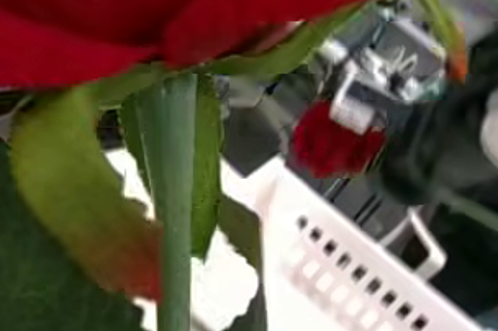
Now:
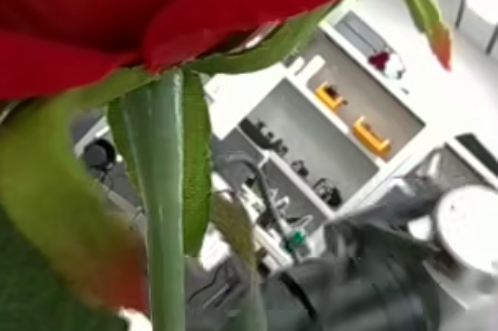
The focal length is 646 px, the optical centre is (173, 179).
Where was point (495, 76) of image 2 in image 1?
out of view
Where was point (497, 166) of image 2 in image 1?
out of view
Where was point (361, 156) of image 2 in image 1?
out of view
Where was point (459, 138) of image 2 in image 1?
out of view
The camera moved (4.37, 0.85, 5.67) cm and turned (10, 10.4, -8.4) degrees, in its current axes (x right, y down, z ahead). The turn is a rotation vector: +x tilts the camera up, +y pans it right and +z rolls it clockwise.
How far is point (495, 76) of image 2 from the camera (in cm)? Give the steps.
In image 1: out of view, so can't triangulate
Depth by eye ≈ 447.8 cm
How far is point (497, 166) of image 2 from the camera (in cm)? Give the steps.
In image 1: out of view, so can't triangulate
Depth by eye ≈ 436.0 cm
